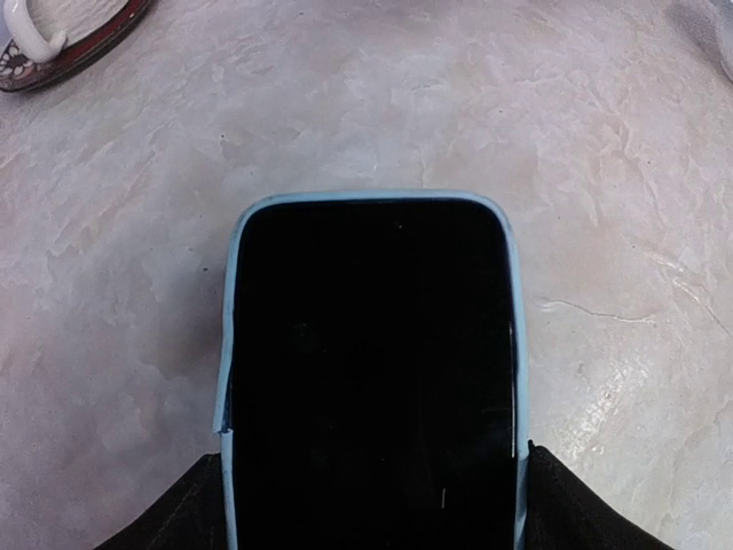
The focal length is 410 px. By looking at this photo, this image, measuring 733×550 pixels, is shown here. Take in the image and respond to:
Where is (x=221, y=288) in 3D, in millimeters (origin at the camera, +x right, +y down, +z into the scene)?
(-59, 5, 158)

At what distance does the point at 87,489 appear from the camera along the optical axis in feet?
0.417

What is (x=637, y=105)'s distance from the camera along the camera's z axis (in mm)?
197

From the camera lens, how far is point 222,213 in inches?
6.66

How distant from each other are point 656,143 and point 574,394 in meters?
0.159

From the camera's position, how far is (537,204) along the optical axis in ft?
0.561

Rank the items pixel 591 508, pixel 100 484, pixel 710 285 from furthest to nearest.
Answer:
pixel 710 285, pixel 100 484, pixel 591 508

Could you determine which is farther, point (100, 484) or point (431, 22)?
point (431, 22)

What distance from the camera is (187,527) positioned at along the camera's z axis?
6.7cm

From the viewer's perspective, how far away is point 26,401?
13.8 centimetres

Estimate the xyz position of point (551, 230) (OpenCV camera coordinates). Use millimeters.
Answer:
(82, -20, 167)

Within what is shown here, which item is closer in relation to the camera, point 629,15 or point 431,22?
point 431,22

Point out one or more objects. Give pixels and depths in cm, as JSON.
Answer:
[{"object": "phone", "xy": [372, 367], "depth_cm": 9.2}]

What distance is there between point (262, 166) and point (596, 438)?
0.186 meters

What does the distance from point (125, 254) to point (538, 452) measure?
0.587 feet

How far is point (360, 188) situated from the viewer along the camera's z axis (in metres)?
0.173

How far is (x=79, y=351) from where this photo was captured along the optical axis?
5.81 inches

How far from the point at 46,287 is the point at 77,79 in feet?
0.515
